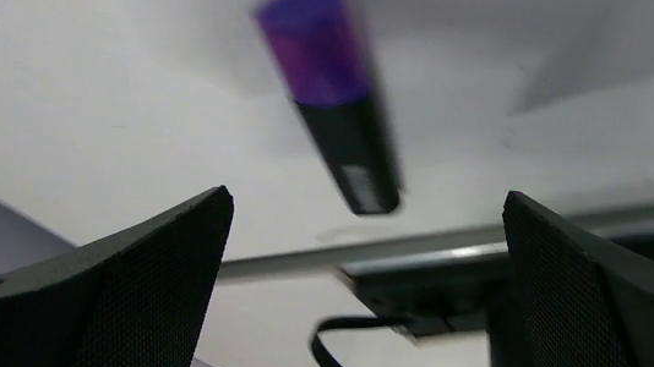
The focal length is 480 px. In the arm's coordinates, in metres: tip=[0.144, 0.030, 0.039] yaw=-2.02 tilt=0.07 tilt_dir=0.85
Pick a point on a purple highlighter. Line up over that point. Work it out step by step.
Purple highlighter: pixel (305, 25)
Where the gripper would land: (373, 133)
Offset right in the image ≈ -0.016 m
Offset up in the image ≈ 0.048 m
Image right, in the arm's axes = (cos(yaw), sin(yaw)) = (cos(-2.02), sin(-2.02)) = (-0.434, -0.901)
Image up, in the arm's axes = (-sin(yaw), cos(yaw)) = (0.901, -0.434)
Move = offset right × image right + offset up × image up = -0.016 × (-0.434, -0.901) + 0.048 × (0.901, -0.434) = (0.050, -0.006) m
Goal = tip + move = (0.144, 0.030) + (0.050, -0.006) = (0.194, 0.024) m
Distance to move = √(0.050² + (-0.006)²) = 0.050 m
Lined up to begin with (within 0.02 m)? 0.050 ≥ 0.02, so no
